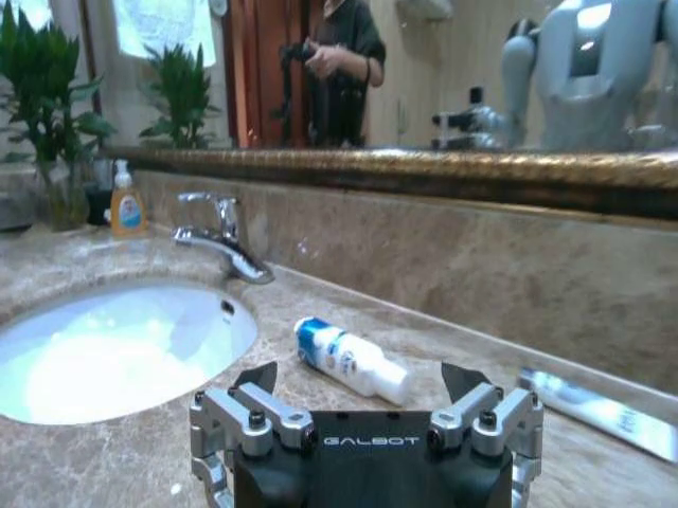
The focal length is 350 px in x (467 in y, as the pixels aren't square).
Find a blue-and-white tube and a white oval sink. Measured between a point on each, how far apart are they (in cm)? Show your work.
Blue-and-white tube: at (350, 359), depth ≈ 35.6 cm
White oval sink: at (107, 361), depth ≈ 48.1 cm
Offset in the image plane ≈ 33.7 cm
Depth offset = 48.1 - 35.6 = 12.5 cm
Straight-line distance = sqrt(offset in the image plane^2 + depth offset^2) = sqrt(33.7^2 + 12.5^2) = 35.9 cm
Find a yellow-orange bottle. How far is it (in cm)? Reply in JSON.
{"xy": [126, 202], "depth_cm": 100.1}
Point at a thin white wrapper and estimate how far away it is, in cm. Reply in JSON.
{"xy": [599, 406], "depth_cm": 30.2}
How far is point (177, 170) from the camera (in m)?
1.02
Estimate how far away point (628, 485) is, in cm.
25.2
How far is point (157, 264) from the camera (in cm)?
77.0
